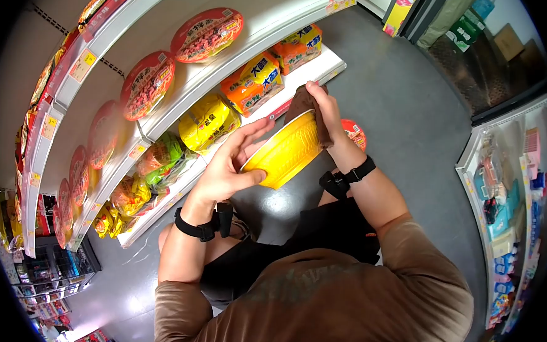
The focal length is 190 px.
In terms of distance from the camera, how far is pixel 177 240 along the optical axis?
28.7cm

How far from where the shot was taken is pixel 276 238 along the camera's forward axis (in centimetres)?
85.1

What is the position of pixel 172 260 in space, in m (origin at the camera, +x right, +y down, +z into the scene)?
(-0.184, 0.167, 0.286)

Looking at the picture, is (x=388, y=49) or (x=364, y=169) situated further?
(x=388, y=49)

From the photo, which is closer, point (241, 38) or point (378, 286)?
point (378, 286)

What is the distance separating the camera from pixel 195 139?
619 millimetres

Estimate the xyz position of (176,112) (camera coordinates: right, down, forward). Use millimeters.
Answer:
(-242, -141, 413)

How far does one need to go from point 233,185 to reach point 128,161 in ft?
1.220

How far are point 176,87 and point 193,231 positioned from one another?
0.339 metres

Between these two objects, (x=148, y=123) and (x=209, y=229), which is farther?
(x=148, y=123)

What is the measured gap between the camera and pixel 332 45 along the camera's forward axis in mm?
1005

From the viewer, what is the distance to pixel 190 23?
1.137 feet

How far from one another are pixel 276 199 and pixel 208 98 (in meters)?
0.517

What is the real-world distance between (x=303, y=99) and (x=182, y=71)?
1.042 feet

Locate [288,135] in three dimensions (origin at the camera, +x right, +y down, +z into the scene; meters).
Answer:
(0.022, -0.052, 0.274)

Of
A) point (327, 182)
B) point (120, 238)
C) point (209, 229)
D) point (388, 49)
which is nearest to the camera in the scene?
point (209, 229)

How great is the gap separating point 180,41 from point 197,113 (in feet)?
1.022

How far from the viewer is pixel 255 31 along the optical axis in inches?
15.18

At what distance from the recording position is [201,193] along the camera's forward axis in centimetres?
28.3

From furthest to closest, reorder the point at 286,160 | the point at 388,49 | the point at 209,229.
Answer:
the point at 388,49
the point at 209,229
the point at 286,160

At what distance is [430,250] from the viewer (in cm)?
20.1

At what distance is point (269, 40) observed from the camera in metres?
0.399

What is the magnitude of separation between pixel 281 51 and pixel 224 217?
0.605 metres
